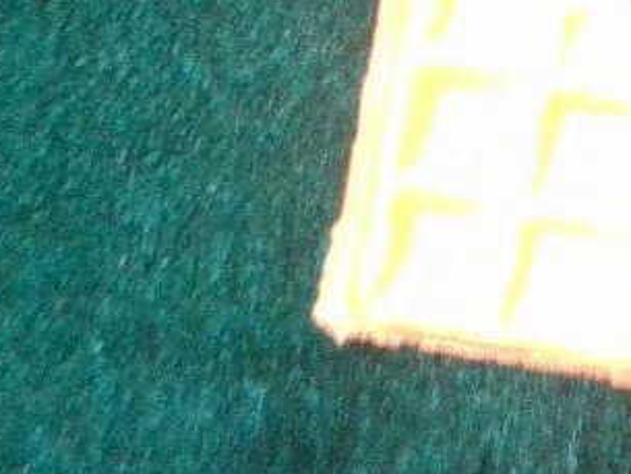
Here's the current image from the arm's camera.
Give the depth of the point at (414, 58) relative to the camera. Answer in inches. Around 8.8 inches.
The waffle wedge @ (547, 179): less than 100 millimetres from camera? No
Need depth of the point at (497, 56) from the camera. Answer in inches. Somewhere near 8.8 inches.
